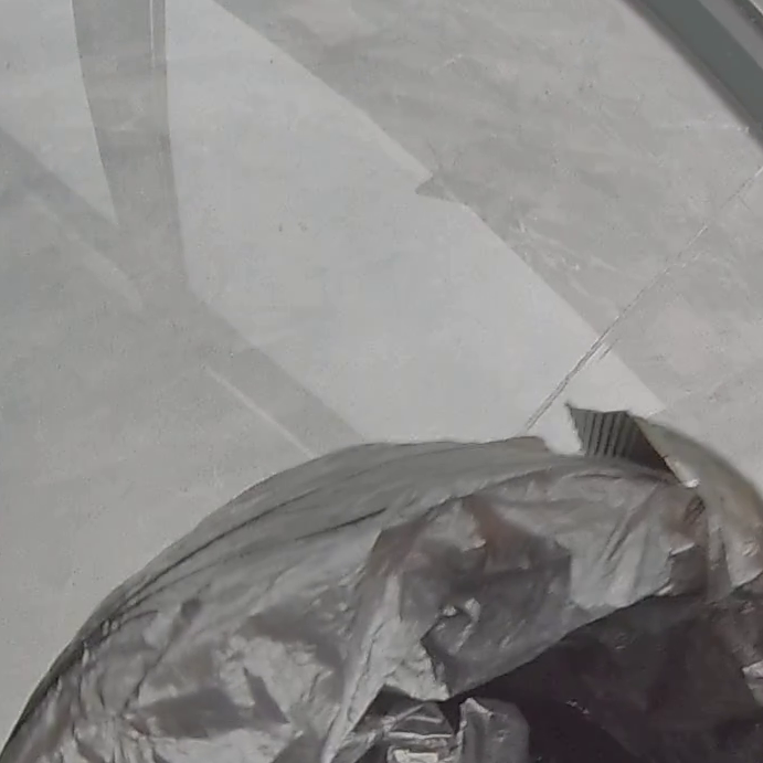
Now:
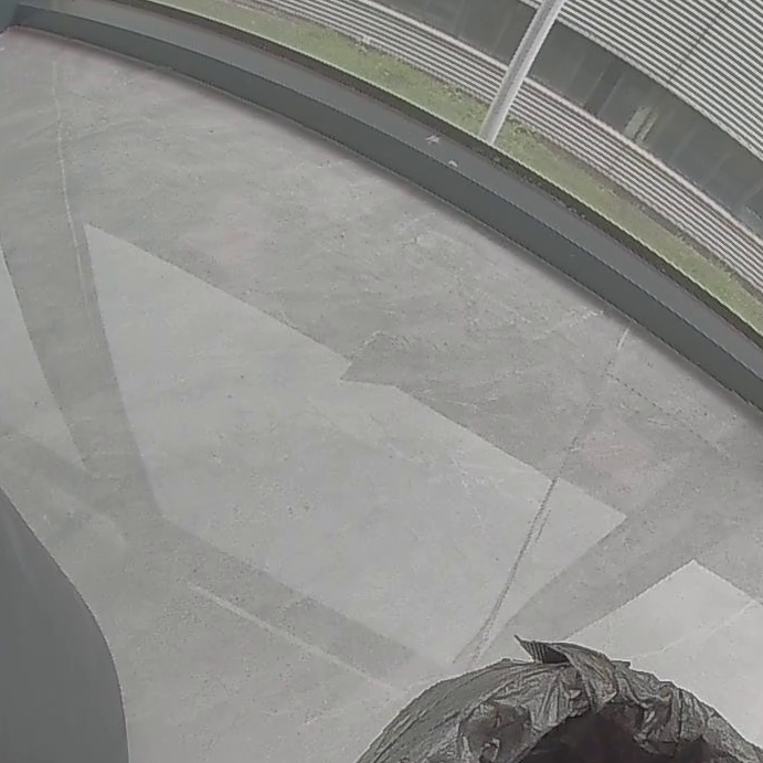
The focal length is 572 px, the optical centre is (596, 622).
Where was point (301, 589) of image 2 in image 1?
[266, 331]
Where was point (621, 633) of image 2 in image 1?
hidden
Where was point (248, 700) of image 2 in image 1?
[153, 469]
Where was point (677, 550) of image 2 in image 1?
out of view
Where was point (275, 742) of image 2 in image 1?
[175, 535]
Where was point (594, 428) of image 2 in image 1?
[707, 250]
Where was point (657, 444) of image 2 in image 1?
out of view
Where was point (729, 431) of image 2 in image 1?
out of view
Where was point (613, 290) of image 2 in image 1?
out of view
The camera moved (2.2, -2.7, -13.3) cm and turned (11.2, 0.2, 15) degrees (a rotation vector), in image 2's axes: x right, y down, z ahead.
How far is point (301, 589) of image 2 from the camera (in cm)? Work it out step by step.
Same point in image 1: (266, 331)
Lens distortion: too large to triangulate
Depth ≈ 41.9 cm
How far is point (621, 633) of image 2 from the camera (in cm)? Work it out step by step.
Same point in image 1: hidden, so can't triangulate
Depth ≈ 55.7 cm
